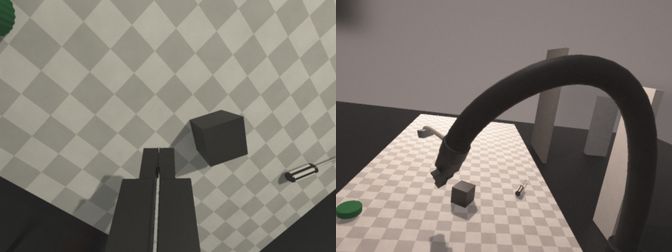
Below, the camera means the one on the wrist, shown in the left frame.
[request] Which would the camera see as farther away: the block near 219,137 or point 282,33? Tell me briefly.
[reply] Point 282,33 is the farther one.
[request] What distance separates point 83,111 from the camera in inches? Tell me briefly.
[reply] Looks like 7.9 inches.
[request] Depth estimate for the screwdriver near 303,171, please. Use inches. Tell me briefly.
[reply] Depth: 10.7 inches.
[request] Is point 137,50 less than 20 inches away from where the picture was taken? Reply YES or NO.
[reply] YES.
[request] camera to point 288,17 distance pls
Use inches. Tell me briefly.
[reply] That's 8.3 inches.
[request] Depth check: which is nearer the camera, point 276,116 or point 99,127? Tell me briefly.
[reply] Should be point 99,127.
